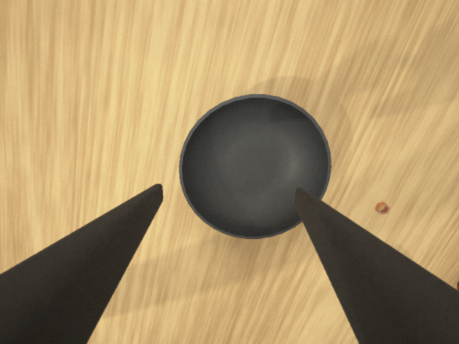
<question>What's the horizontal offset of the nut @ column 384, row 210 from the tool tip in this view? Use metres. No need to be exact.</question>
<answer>0.18 metres to the right.</answer>
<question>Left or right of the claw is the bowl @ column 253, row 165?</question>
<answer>Right.</answer>
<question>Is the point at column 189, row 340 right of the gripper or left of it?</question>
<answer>Left.</answer>
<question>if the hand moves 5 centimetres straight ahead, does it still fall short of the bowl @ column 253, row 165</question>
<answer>Yes.</answer>
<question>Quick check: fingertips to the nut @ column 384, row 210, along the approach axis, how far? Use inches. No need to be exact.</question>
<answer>4 inches.</answer>
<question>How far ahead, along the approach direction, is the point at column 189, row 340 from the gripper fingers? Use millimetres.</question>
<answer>107 millimetres.</answer>
